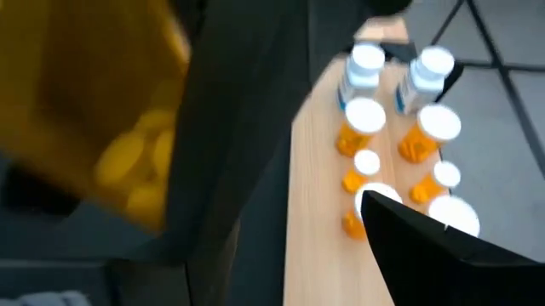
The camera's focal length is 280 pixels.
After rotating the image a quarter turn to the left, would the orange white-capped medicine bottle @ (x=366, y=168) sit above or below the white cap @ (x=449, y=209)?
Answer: Below
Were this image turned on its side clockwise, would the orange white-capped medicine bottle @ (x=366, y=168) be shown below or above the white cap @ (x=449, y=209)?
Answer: Above
